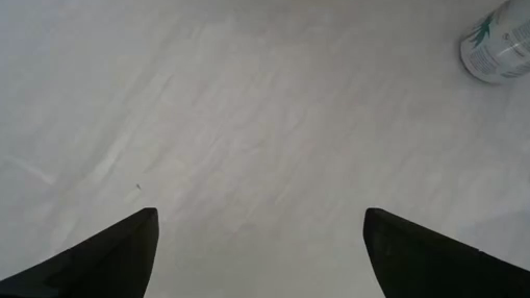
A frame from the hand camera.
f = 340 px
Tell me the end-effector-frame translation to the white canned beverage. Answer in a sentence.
That's 19.0cm right, 5.4cm up and 15.6cm forward.
